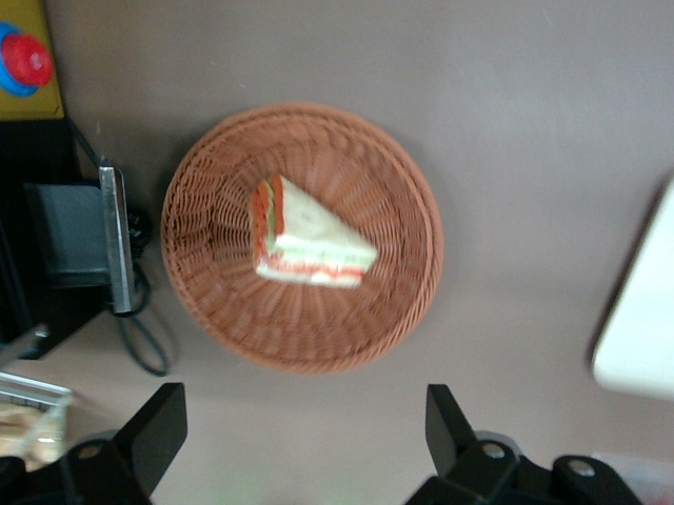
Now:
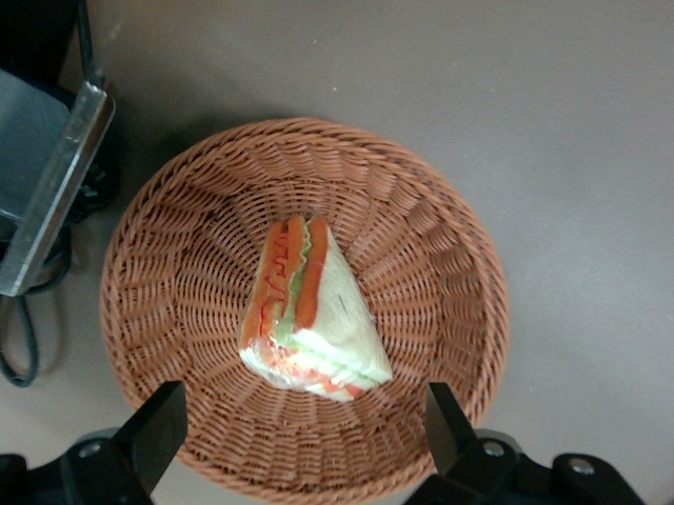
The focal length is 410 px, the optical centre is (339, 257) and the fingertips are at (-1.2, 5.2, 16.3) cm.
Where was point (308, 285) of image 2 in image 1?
[277, 214]
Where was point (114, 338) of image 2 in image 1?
[196, 312]
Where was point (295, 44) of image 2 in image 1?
[203, 71]
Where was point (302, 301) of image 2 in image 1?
[277, 224]
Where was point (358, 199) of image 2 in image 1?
[294, 147]
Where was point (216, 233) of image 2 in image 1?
[221, 218]
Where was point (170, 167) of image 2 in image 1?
[170, 191]
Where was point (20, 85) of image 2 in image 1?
[67, 189]
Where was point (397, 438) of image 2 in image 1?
[403, 292]
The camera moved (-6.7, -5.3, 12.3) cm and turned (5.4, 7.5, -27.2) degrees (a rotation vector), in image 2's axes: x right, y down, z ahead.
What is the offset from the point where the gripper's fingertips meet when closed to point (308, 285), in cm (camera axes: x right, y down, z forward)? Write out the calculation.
Same point in image 1: (277, 214)
Lens distortion: small
Corrected for the turn = (277, 214) rotated by (-5.4, -7.5, 27.2) degrees = (242, 214)
Disparity in y = 214 - 285 = -71 px
Pixels from centre = 214 - 257 = -43 px
Depth = (focal length · move down - pixels from centre · move ahead) / disparity = (410 · (-5.3) - (-43) · 12.3) / (-71) = (-2173 - (-528.9)) / (-71) = -1644.1 / (-71) = 23.2 cm
Right of the camera = (x - centre x) · depth / focal length = (308 - 339) · 23.2 / 410 = -1.8 cm
Down from the camera = (y - centre y) · depth / focal length = (285 - 257) · 23.2 / 410 = 1.6 cm
Offset = (right, down, depth) - fingertips = (-1.8, 1.6, 23.2) - (-1.2, 5.2, 16.3) = (-0.6, -3.6, 6.9) cm
Would closing now pinch that exact spot? no
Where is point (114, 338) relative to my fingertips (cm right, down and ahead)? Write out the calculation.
Same point in image 1: (196, 312)
Lens distortion: small
Corrected for the turn = (196, 312) rotated by (-5.4, -7.5, 27.2) degrees = (113, 265)
Disparity in y = 265 - 338 = -73 px
Pixels from centre = 265 - 257 = 8 px
Depth = (focal length · move down - pixels from centre · move ahead) / disparity = (410 · (-5.3) - 8 · 12.3) / (-73) = (-2173 - 98.4) / (-73) = -2271.4 / (-73) = 31.1 cm
Right of the camera ≈ -17.3 cm
Down from the camera ≈ 6.2 cm
Offset = (right, down, depth) - fingertips = (-17.3, 6.2, 31.1) - (-1.2, 5.2, 16.3) = (-16.1, 1.0, 14.8) cm
Would closing now pinch that exact spot? no
